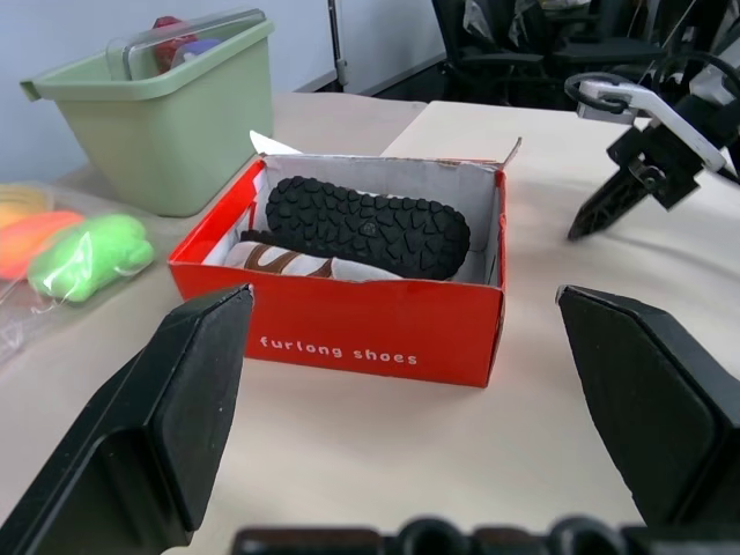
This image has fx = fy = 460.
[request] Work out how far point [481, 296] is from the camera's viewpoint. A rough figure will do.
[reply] 9 in.
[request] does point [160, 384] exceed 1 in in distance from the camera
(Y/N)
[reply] Y.
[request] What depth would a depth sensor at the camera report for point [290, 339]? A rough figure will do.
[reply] 11 in.
